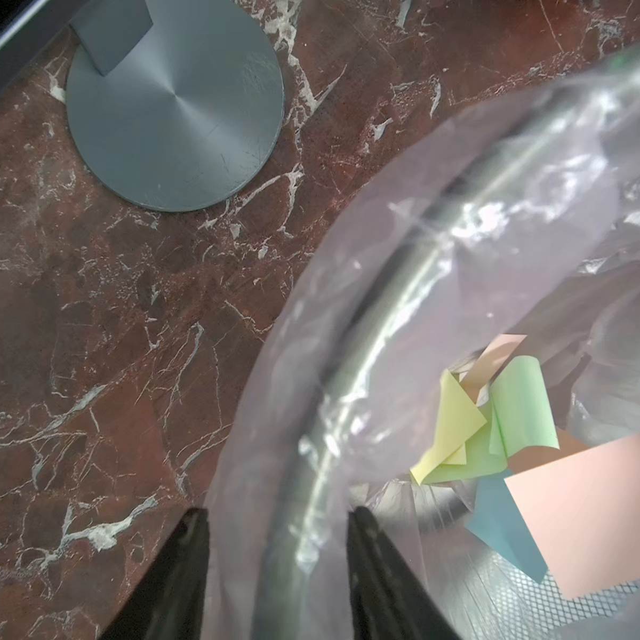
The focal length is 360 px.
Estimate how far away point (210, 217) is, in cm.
33.4
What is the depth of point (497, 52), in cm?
34.8
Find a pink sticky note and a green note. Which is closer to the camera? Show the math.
Pink sticky note: pixel (616, 514), depth ≈ 17.1 cm
Green note: pixel (520, 401), depth ≈ 21.8 cm
Depths: 17.1 < 21.8
Closer: pink sticky note
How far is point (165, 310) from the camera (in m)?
0.329
